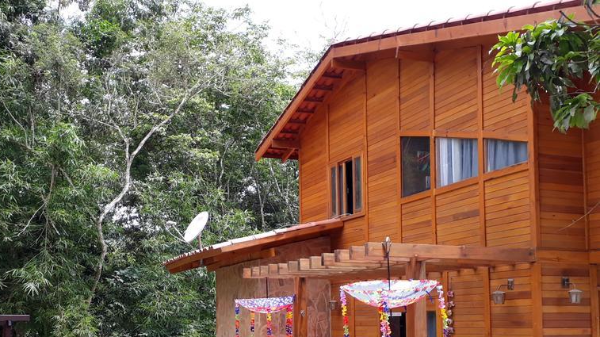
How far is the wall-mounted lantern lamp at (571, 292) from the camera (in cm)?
740.6
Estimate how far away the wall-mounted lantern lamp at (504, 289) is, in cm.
782.4
